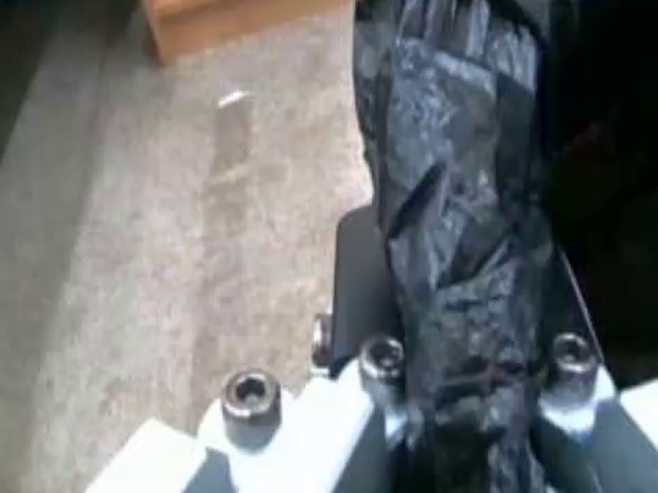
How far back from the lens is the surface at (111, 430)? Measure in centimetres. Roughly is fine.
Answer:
62 cm
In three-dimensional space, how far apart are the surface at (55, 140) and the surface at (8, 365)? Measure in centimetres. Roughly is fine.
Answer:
31 cm
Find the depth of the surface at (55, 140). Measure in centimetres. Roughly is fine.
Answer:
94 cm
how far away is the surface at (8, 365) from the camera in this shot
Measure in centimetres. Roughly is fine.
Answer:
71 cm
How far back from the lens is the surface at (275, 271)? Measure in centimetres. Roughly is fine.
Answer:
69 cm
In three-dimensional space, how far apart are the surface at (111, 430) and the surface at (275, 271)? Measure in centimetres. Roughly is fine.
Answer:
19 cm
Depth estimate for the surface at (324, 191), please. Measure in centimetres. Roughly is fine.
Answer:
75 cm
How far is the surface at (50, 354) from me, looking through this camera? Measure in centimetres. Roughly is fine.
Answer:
70 cm
